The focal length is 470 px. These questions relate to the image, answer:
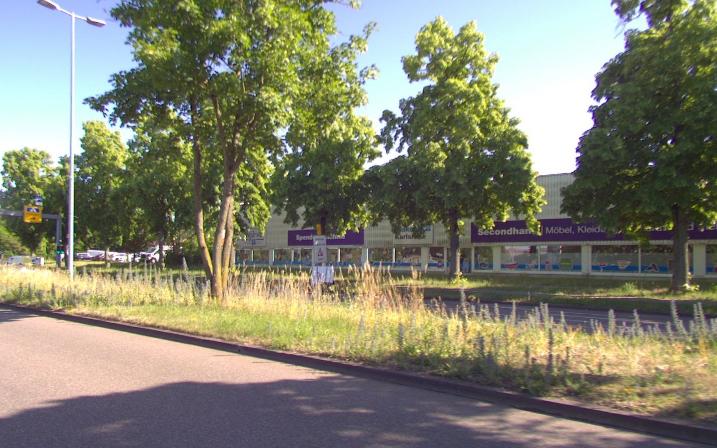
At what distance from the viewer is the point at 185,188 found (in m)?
42.0

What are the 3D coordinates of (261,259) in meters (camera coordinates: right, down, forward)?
(-10.94, 3.88, 51.59)

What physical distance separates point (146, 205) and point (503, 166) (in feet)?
104

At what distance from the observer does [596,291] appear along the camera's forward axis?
24.6m

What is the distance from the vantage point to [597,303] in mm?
19352

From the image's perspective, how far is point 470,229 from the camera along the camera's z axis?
36139mm

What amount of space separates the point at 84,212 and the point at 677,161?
162 feet

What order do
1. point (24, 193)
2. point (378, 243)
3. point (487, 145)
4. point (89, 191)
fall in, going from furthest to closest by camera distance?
1. point (24, 193)
2. point (89, 191)
3. point (378, 243)
4. point (487, 145)

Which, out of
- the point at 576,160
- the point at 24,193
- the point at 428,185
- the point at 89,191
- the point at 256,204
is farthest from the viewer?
the point at 24,193

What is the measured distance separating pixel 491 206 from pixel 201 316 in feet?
75.4

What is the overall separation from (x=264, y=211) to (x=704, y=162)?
29006 millimetres

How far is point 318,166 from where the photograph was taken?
103 ft

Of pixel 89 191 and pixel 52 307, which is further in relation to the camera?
pixel 89 191

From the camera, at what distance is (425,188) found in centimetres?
2427

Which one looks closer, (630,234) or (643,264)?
(630,234)

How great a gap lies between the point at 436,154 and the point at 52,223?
4853cm

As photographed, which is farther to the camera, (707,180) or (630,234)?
(630,234)

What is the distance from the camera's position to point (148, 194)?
128 feet

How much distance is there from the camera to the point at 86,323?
940 cm

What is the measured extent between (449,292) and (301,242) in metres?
24.0

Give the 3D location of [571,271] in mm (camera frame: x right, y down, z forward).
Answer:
(13934, 3076, 32355)

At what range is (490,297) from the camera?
22.2 meters

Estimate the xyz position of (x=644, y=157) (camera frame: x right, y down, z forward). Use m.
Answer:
(12.01, -2.70, 21.28)
